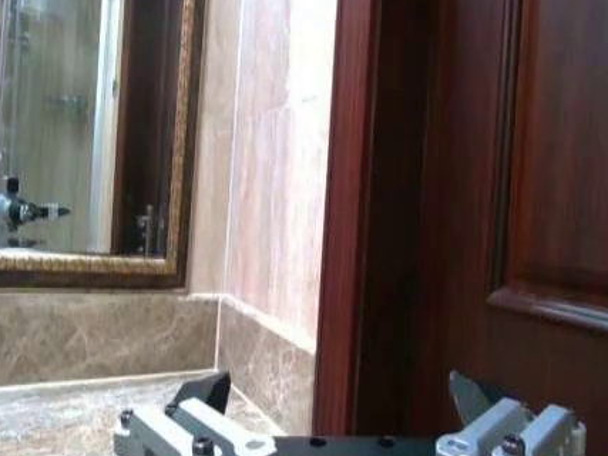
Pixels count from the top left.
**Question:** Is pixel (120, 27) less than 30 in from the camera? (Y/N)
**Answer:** N

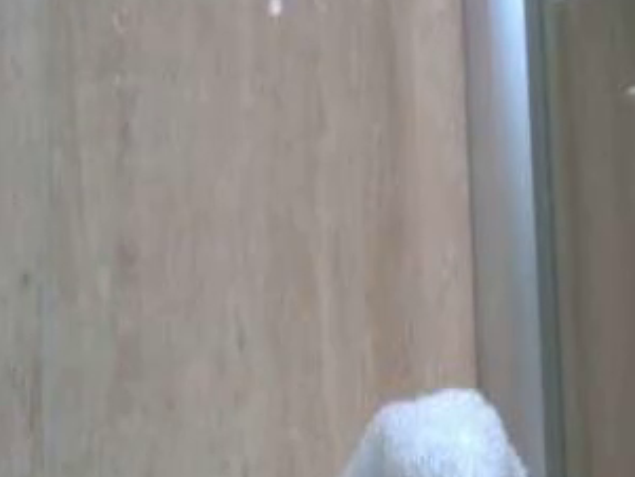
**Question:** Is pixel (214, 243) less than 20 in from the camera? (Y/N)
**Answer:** Y

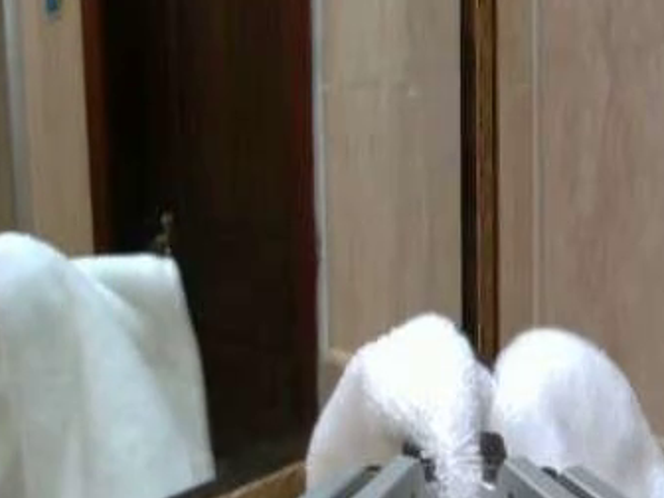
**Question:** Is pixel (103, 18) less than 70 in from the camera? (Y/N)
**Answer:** Y

